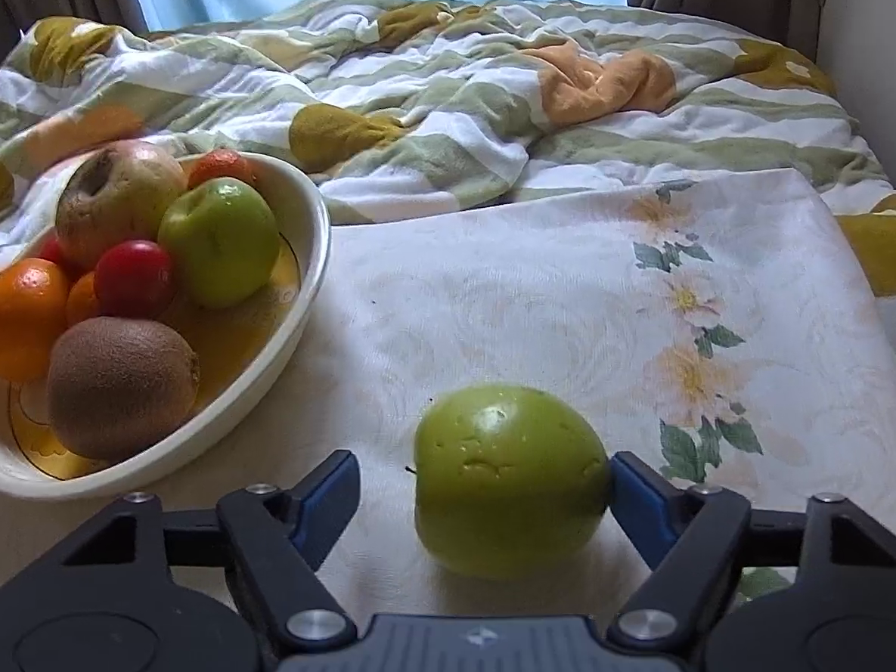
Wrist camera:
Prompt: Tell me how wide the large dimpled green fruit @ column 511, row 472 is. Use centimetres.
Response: It's about 4.4cm across.

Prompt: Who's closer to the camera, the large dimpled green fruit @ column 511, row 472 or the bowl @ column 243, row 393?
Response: It's the large dimpled green fruit.

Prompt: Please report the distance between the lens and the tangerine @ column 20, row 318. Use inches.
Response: I'd say 7.1in.

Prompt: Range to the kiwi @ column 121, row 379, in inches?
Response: Close to 6.3in.

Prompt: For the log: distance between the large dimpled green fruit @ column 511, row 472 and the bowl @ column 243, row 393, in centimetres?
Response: ~9.5cm

